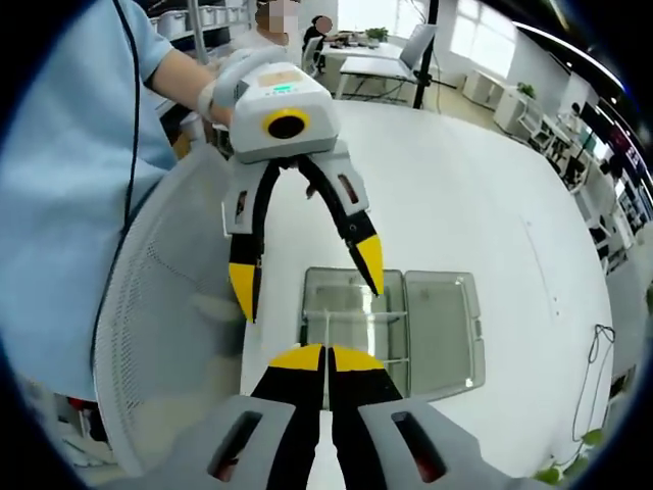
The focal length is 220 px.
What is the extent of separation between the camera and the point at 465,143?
1.654 feet

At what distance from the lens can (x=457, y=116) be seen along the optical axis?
2.168 metres

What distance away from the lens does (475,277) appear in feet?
0.966

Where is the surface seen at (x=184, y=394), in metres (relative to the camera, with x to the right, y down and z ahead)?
(-0.173, 0.175, 0.175)

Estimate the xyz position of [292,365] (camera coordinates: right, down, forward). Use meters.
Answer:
(-0.015, 0.050, 0.083)

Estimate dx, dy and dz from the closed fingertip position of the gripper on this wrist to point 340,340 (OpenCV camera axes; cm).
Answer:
(1.3, 5.1, 13.0)

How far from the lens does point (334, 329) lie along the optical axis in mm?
263

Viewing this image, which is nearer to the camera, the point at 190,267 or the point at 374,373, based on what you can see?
the point at 374,373

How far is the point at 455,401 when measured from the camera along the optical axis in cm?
20.2

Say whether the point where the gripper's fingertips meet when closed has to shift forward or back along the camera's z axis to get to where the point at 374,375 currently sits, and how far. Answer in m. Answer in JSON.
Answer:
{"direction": "back", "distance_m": 0.049}

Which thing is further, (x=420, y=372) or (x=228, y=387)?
(x=228, y=387)

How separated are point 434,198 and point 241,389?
1.479 ft

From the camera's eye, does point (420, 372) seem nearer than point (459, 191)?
Yes

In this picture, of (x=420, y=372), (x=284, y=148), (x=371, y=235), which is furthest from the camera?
(x=420, y=372)

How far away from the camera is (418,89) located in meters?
0.671

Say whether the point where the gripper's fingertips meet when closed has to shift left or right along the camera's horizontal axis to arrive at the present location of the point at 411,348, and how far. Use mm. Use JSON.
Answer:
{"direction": "right", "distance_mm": 96}

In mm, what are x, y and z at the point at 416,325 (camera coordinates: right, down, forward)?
(109, 91, 237)

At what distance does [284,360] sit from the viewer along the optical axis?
0.086 meters

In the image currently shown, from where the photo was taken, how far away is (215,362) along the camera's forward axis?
24.0 cm

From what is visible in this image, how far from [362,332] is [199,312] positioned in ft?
0.712

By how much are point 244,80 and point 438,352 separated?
0.324 metres

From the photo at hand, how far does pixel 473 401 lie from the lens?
197 millimetres

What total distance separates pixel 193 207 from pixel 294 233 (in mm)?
158

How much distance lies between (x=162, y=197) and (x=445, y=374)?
1.329ft

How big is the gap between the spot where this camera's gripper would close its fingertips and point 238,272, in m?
0.088

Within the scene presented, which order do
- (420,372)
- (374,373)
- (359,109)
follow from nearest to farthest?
1. (374,373)
2. (420,372)
3. (359,109)

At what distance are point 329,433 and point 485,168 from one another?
0.668 metres
